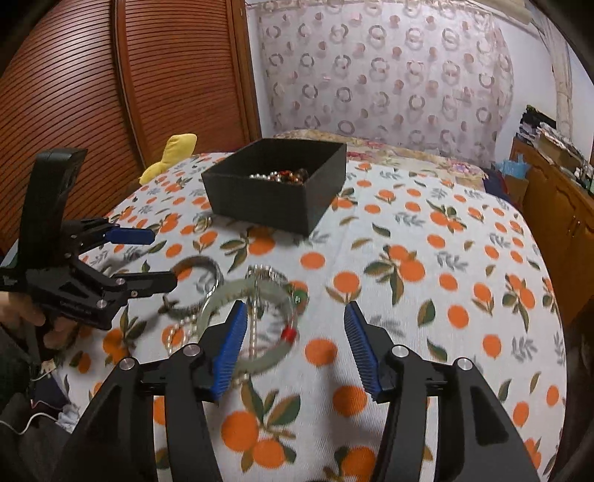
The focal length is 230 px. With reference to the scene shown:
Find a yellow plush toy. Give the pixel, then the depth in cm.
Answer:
[175, 152], 57.4 cm

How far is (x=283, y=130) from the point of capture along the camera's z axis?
213.5cm

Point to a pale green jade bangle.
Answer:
(253, 326)

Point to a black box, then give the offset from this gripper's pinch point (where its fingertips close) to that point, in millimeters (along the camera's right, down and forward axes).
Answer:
[275,189], offset (-19, -90, 68)

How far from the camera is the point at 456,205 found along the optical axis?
246 mm

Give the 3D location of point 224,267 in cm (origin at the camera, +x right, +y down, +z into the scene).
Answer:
(-6.5, 1.6, 20.3)

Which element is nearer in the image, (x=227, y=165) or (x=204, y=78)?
(x=227, y=165)

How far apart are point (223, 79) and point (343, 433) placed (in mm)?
1409

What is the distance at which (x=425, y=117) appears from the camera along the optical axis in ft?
4.826

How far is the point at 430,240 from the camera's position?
0.669ft

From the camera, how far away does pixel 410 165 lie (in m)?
1.006

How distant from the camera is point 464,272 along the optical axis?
170 millimetres

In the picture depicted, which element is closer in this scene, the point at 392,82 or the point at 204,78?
the point at 204,78

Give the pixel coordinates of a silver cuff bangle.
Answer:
(197,267)

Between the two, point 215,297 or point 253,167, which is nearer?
point 215,297

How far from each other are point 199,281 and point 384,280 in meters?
0.160

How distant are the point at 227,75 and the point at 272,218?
125.0cm

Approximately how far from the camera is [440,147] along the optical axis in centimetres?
156.8

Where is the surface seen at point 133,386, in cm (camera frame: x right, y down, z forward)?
(-5.4, 4.5, 5.1)

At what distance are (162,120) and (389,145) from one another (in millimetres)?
1231

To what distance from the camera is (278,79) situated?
175.7 cm
